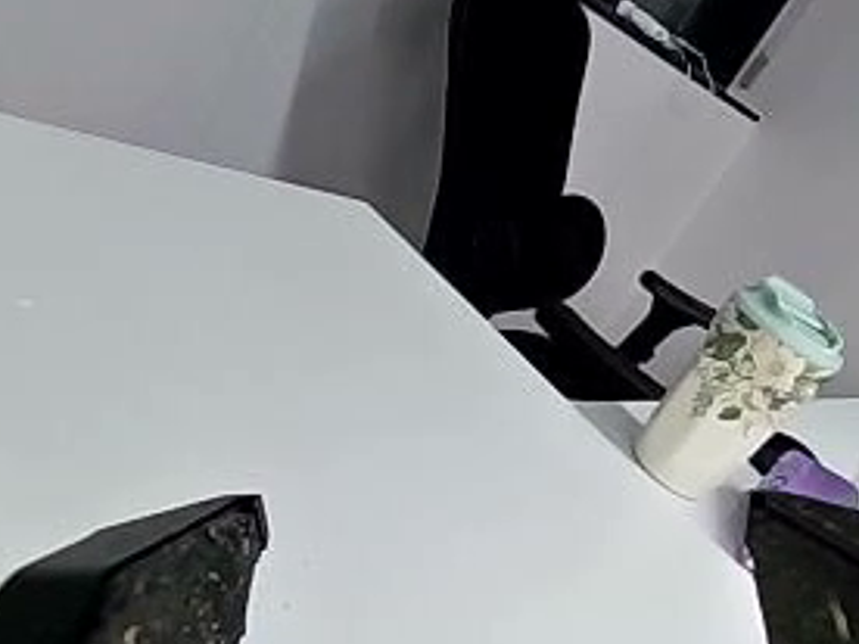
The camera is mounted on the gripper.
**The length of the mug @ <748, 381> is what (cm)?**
Approximately 15.9 cm.

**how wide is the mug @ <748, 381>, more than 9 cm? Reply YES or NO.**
NO.

